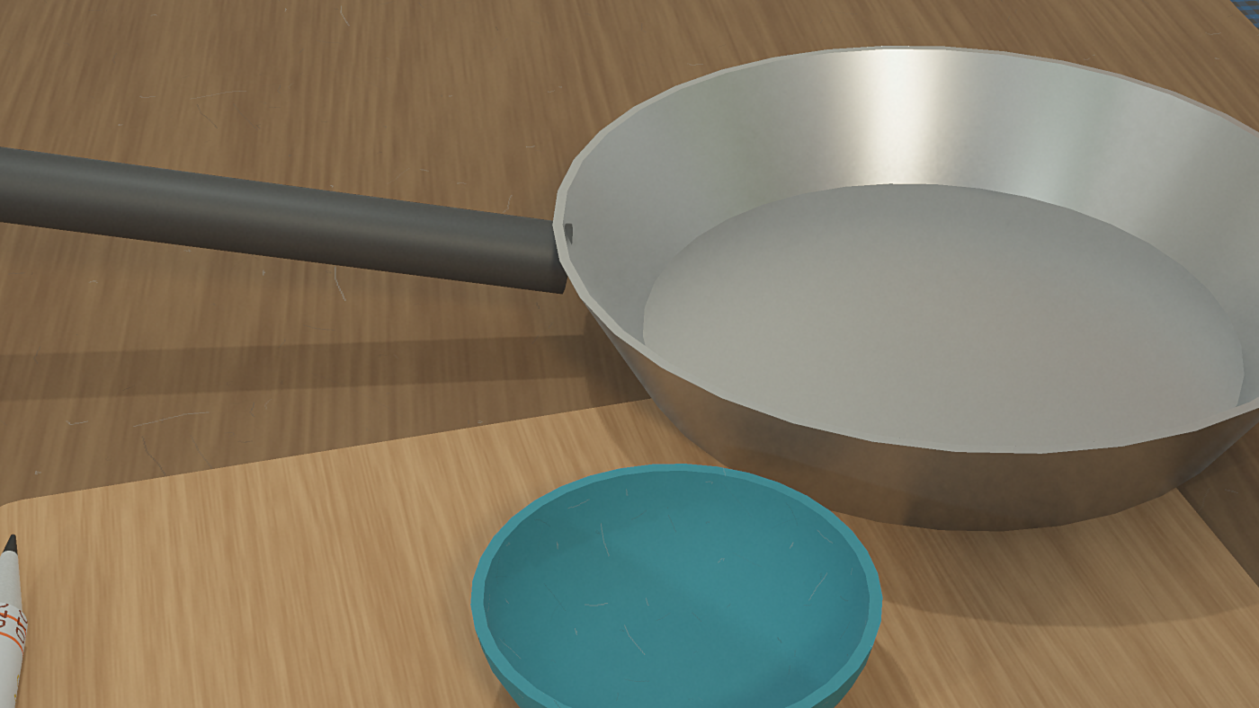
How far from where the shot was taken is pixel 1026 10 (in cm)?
79.2

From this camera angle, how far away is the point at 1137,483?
0.487m

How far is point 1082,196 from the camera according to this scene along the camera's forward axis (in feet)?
2.085

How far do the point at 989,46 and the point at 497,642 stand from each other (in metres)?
0.423

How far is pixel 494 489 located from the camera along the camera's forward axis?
517 mm

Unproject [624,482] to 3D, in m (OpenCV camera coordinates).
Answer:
(-0.001, 0.033, 0.472)

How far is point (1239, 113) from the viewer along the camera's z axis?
0.709m

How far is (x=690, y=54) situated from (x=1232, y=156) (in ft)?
0.791

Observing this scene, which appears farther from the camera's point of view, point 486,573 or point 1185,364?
point 1185,364

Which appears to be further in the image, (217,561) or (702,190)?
(702,190)

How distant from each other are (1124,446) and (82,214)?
0.297m

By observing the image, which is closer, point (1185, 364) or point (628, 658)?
point (628, 658)

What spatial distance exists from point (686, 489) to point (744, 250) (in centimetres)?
16.0

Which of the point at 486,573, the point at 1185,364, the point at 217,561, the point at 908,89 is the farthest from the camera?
the point at 908,89

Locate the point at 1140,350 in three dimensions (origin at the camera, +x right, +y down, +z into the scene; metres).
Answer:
(0.158, -0.001, 0.565)

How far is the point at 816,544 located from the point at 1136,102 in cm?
24.8

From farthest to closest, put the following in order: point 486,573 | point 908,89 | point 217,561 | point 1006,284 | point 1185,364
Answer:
point 908,89 > point 1006,284 > point 1185,364 > point 217,561 > point 486,573

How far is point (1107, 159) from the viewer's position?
631 millimetres

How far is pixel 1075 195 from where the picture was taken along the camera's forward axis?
63.7 centimetres

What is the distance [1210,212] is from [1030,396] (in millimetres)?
109

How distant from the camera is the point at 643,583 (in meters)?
0.473

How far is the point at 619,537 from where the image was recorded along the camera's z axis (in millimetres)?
474

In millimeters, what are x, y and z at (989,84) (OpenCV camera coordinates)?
(127, -96, 648)
